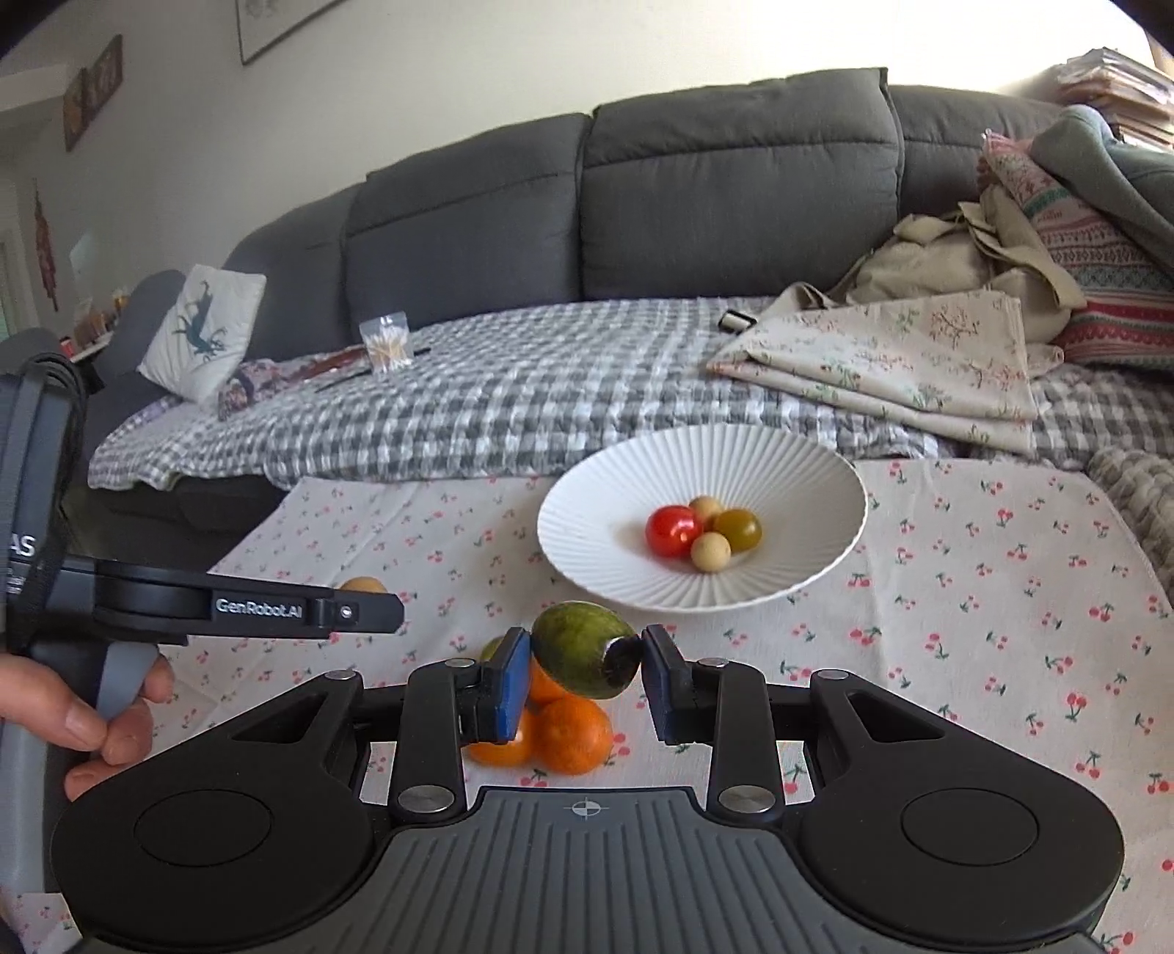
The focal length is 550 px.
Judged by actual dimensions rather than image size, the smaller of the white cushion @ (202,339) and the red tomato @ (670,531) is the red tomato.
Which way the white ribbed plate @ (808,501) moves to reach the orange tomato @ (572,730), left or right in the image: left.
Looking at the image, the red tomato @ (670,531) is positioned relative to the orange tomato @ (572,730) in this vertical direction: up.
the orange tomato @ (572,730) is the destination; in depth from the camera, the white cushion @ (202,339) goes closer
